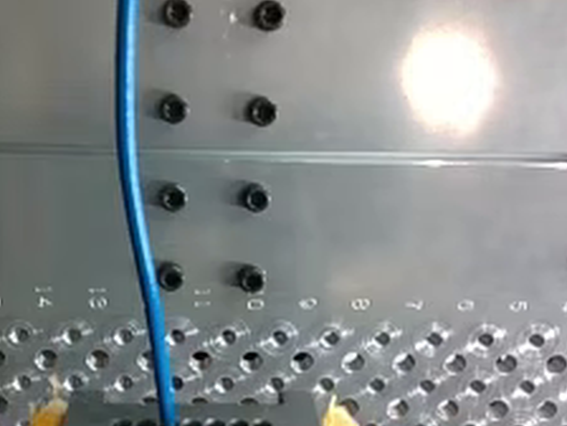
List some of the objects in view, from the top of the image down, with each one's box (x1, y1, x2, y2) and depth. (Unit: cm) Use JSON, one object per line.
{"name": "black bolt", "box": [157, 94, 190, 124], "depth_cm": 26.2}
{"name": "black bolt", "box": [246, 96, 278, 127], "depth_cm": 26.3}
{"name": "black bolt", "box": [157, 183, 187, 213], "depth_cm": 27.3}
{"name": "black bolt", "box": [240, 183, 271, 213], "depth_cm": 27.4}
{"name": "black bolt", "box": [157, 261, 185, 292], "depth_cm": 28.3}
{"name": "black bolt", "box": [235, 264, 266, 294], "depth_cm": 28.3}

